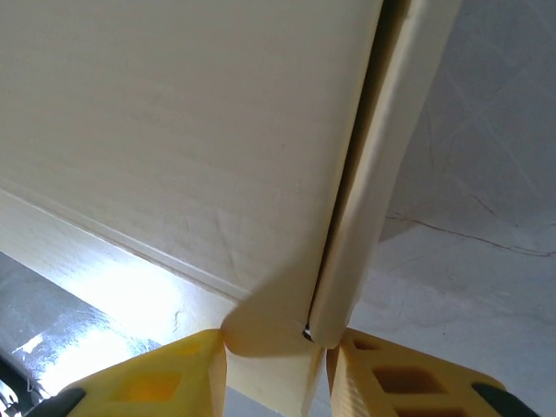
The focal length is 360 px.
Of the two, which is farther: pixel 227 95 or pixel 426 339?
pixel 426 339

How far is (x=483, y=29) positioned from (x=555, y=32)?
0.49 inches

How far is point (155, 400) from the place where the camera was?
0.236 feet

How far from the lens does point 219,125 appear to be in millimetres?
73

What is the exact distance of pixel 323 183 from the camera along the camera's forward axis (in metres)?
0.068

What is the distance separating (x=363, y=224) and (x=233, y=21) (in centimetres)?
4.4

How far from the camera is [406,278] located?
0.347 feet

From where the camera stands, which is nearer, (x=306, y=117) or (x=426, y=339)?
(x=306, y=117)

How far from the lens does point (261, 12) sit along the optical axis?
2.40 inches

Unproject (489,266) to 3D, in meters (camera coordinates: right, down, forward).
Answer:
(0.055, 0.015, 0.094)

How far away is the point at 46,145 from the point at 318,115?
3.24 inches

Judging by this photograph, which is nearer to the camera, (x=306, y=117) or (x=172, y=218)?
(x=306, y=117)

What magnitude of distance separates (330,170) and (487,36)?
46 millimetres

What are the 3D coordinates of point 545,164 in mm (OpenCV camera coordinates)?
(59, -10, 81)

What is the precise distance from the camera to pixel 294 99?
0.065m

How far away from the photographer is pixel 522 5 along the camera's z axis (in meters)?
0.073

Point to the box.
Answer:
(182, 137)

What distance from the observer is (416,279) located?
0.105 metres
